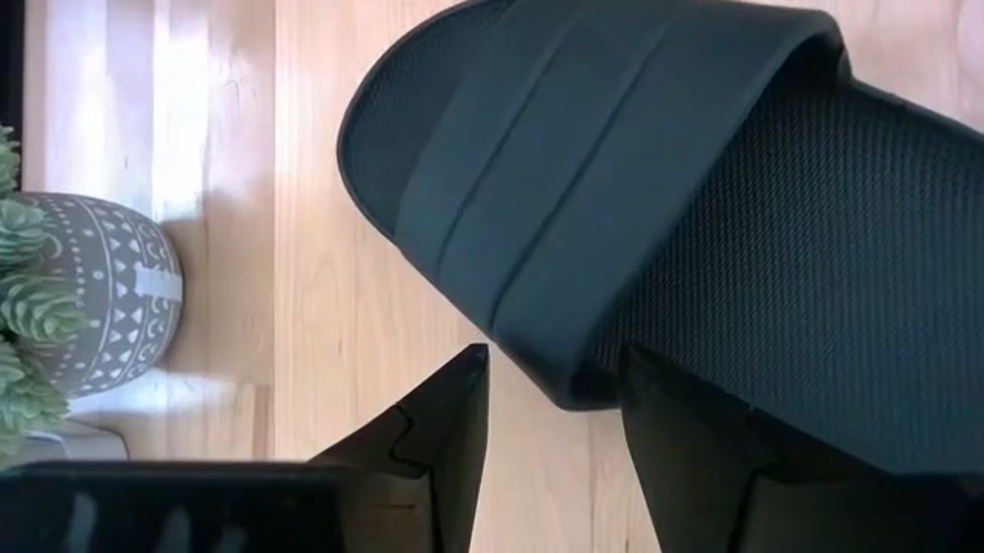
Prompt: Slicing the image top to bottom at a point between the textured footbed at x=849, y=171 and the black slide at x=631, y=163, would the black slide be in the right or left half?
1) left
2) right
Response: 1

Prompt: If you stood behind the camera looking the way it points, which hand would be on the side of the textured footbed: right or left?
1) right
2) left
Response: 1

